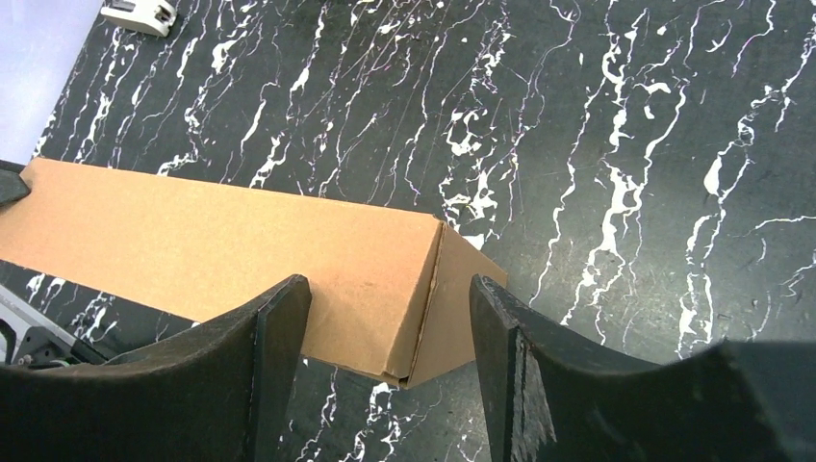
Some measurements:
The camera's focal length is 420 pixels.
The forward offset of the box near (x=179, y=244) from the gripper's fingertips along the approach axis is 3.3 centimetres.
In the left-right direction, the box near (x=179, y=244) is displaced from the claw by 9.3 centimetres left.
